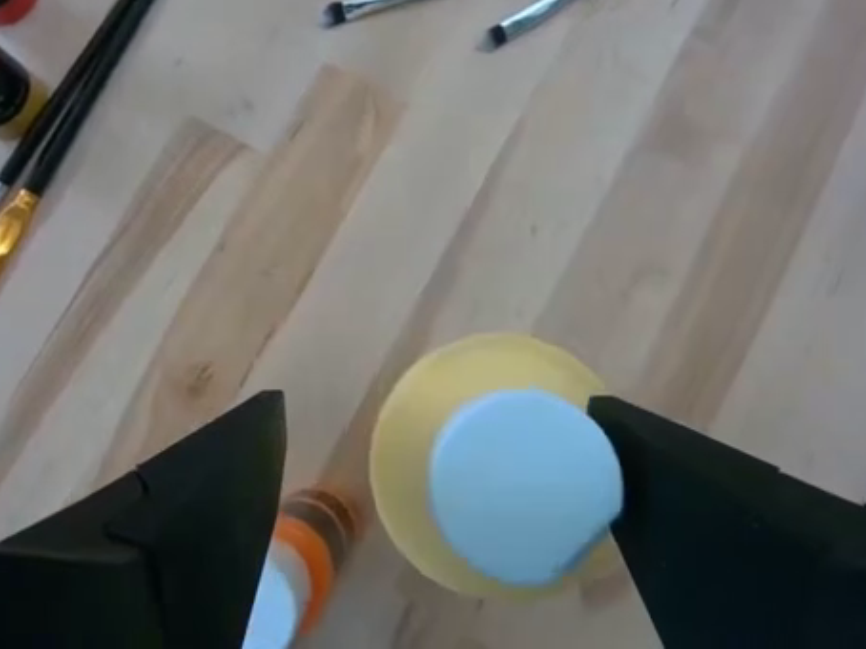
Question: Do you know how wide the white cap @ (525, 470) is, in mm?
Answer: 27

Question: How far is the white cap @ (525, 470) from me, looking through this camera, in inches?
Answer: 3.6

